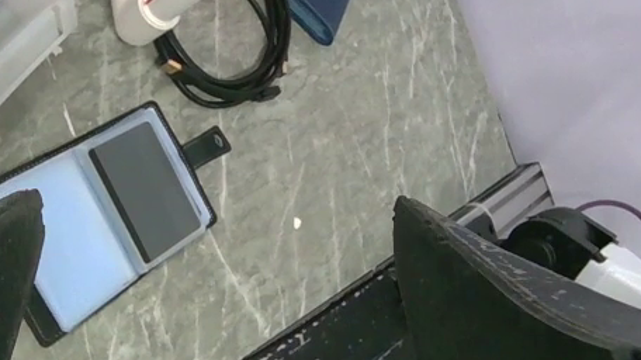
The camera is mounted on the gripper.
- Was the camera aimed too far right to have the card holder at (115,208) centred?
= yes
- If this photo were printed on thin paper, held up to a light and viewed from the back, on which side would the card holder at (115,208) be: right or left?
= right
